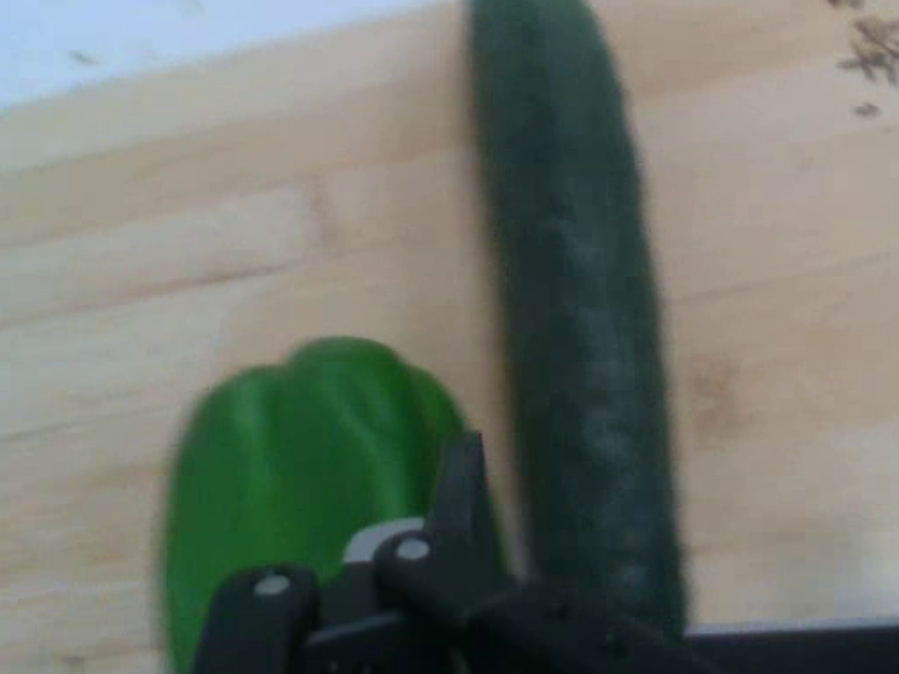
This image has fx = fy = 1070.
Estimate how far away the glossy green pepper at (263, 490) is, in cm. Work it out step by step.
True size ≈ 6.9 cm
Edge pixels: (161, 563), (426, 374)
Apparent size = sqrt((426 - 161)^2 + (563 - 374)^2) = 325 px
Distance from the camera = focal length * true size / apparent size = 1070 * 6.9 / 325 = 22.7 cm
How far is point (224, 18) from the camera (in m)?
0.348
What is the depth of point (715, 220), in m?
0.281
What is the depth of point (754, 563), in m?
0.257
